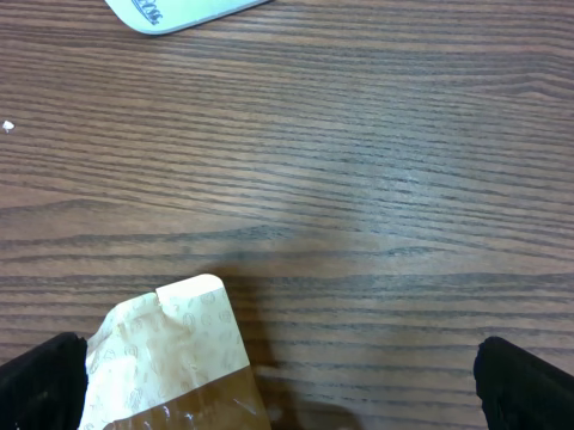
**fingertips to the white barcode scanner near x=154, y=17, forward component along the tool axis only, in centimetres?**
14 centimetres

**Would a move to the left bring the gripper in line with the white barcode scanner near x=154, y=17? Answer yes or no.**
Yes

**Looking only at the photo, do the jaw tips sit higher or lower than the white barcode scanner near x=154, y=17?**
Lower

